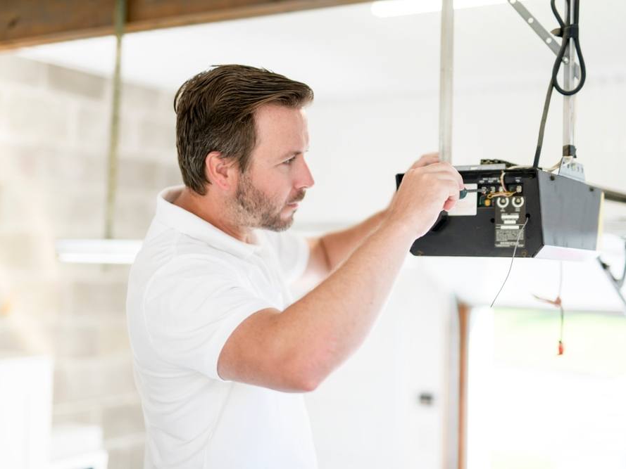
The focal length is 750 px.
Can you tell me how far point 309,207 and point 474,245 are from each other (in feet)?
8.77

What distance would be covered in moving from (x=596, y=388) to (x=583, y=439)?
258mm

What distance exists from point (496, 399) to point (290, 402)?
8.12 ft

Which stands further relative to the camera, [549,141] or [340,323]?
[549,141]

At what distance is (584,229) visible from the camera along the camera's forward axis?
4.48ft

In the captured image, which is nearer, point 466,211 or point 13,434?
point 466,211

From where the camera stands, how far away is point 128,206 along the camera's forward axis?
3932mm

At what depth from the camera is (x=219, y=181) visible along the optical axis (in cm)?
164

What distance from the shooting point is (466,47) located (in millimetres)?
2757

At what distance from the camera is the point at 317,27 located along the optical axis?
2.63 metres

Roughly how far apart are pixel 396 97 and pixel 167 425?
7.87ft

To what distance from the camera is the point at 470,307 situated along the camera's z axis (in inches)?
153

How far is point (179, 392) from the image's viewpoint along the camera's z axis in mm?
1545

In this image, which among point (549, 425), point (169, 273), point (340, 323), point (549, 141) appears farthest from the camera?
point (549, 425)

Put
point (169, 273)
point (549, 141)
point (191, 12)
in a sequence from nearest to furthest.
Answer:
point (169, 273), point (191, 12), point (549, 141)

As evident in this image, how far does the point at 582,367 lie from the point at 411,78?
1.63m

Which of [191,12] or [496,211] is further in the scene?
[191,12]

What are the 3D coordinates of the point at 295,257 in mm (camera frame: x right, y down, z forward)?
(-49, 65, 2115)

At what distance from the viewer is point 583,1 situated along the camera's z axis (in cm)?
219

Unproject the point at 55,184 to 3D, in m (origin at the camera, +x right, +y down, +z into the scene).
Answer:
(-1.20, -0.23, 3.53)

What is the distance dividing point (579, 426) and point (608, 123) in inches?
59.6

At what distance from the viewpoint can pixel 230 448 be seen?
1.52 m

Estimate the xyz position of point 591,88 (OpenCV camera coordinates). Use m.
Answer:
(1.14, -0.60, 3.08)
